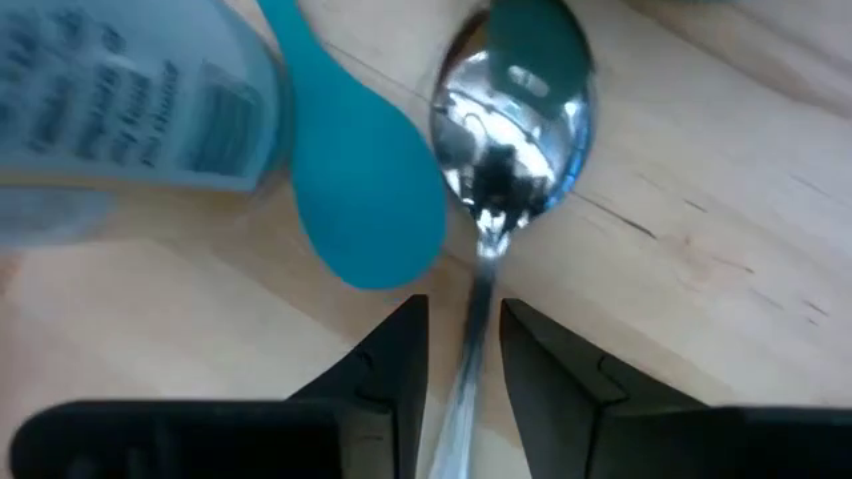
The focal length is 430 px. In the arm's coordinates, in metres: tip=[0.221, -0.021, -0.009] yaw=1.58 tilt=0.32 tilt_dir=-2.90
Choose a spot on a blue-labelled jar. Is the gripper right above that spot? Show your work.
Blue-labelled jar: pixel (135, 107)
Spot straight below the gripper: (467, 310)
Gap right in the image ≈ -0.046 m
Gap up in the image ≈ 0.038 m
Image right, in the arm's axes = (cos(yaw), sin(yaw)) = (cos(1.58), sin(1.58)) = (-0.009, 1.000)
Image up, in the arm's axes = (-sin(yaw), cos(yaw)) = (-1.000, -0.009)
Move = gap right × image right + gap up × image up = -0.046 × (-0.009, 1.000) + 0.038 × (-1.000, -0.009) = (-0.038, -0.046) m
New position = tip + move = (0.221, -0.021) + (-0.038, -0.046) = (0.183, -0.067) m
Length of the move = √((-0.038)² + (-0.046)²) = 0.060 m
Lined up (within 0.02 m)? 0.060 ≥ 0.02, so no
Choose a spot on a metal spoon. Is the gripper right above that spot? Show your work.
Metal spoon: pixel (513, 112)
Spot straight below the gripper: (467, 310)
Gap right in the image ≈ 0.011 m
Gap up in the image ≈ 0.050 m
Image right, in the arm's axes = (cos(yaw), sin(yaw)) = (cos(1.58), sin(1.58)) = (-0.009, 1.000)
Image up, in the arm's axes = (-sin(yaw), cos(yaw)) = (-1.000, -0.009)
Move = gap right × image right + gap up × image up = 0.011 × (-0.009, 1.000) + 0.050 × (-1.000, -0.009) = (-0.050, 0.011) m
New position = tip + move = (0.221, -0.021) + (-0.050, 0.011) = (0.171, -0.010) m
Length of the move = √((-0.050)² + 0.011²) = 0.051 m
Lined up (within 0.02 m)? 0.051 ≥ 0.02, so no
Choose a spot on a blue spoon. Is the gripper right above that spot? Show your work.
Blue spoon: pixel (361, 188)
Spot straight below the gripper: (467, 310)
Gap right in the image ≈ -0.028 m
Gap up in the image ≈ 0.032 m
Image right, in the arm's axes = (cos(yaw), sin(yaw)) = (cos(1.58), sin(1.58)) = (-0.009, 1.000)
Image up, in the arm's axes = (-sin(yaw), cos(yaw)) = (-1.000, -0.009)
Move = gap right × image right + gap up × image up = -0.028 × (-0.009, 1.000) + 0.032 × (-1.000, -0.009) = (-0.032, -0.028) m
New position = tip + move = (0.221, -0.021) + (-0.032, -0.028) = (0.189, -0.049) m
Length of the move = √((-0.032)² + (-0.028)²) = 0.043 m
Lined up (within 0.02 m)? 0.043 ≥ 0.02, so no
